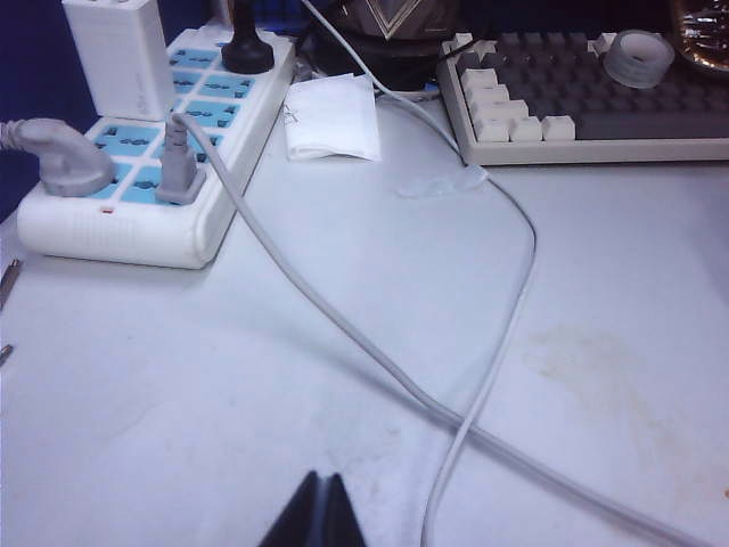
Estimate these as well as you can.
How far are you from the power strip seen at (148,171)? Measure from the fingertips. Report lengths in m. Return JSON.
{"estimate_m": 0.253}

